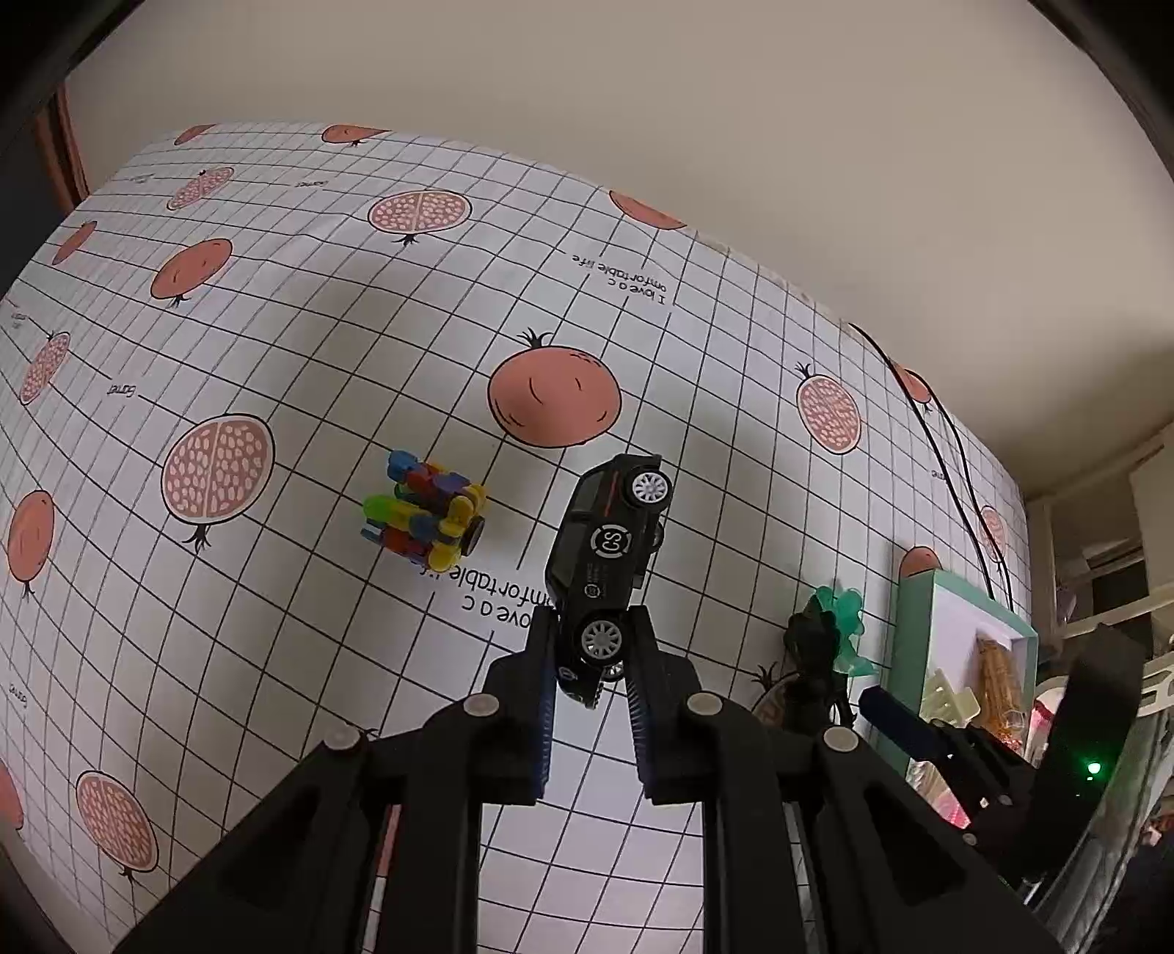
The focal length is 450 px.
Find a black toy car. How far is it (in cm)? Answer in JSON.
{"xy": [609, 538], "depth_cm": 10.9}
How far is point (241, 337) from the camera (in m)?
0.176
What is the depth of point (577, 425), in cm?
20.9
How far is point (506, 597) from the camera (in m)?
0.175
